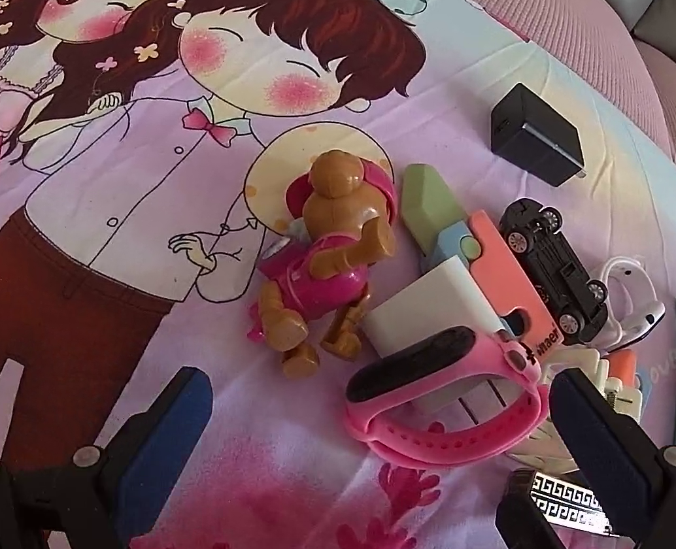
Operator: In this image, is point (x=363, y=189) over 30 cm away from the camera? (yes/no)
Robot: no
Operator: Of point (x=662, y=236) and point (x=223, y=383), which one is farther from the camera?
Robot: Point (x=662, y=236) is the more distant one.
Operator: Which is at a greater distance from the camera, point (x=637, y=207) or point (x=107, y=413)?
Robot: Point (x=637, y=207), it's more distant.
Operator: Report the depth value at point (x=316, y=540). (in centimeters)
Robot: Point (x=316, y=540) sits about 11.6 cm away.
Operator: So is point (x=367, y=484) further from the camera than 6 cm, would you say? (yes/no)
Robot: yes
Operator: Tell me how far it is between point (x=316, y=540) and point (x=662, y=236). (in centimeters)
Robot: Straight line: 30.7 cm.
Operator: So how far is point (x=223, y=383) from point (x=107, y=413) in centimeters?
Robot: It comes to 4.3 cm.
